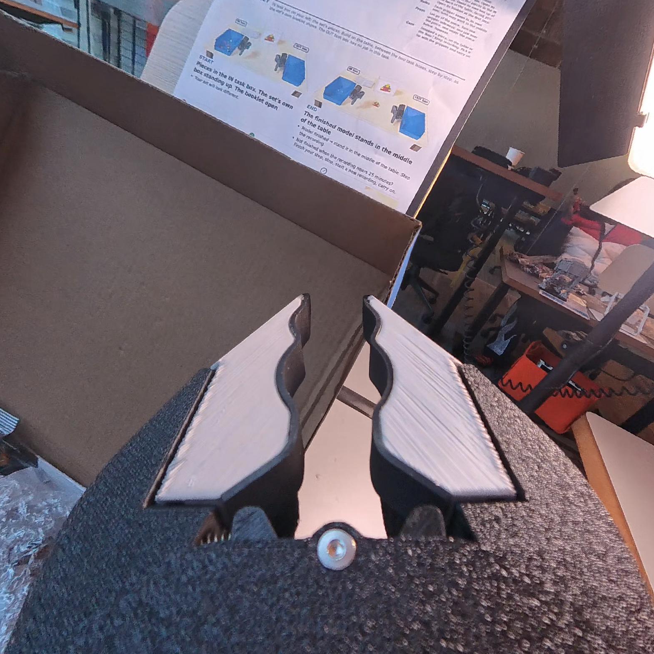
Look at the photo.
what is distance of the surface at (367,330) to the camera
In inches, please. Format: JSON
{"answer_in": 5.1}
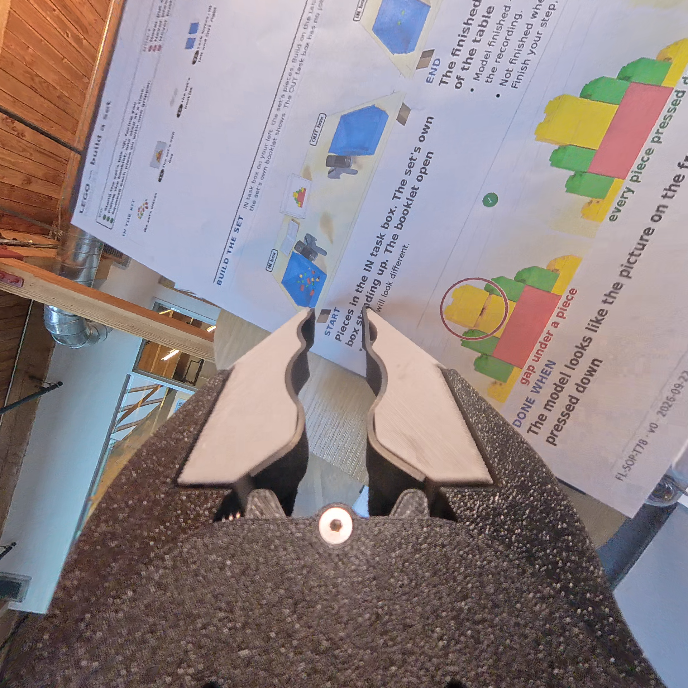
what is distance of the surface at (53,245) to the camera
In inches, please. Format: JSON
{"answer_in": 105.5}
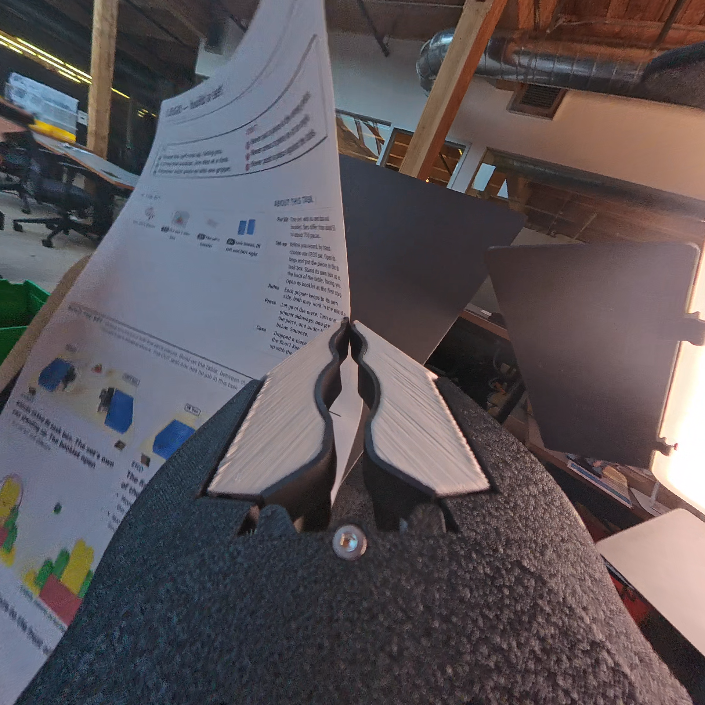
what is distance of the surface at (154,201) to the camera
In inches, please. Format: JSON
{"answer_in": 9.2}
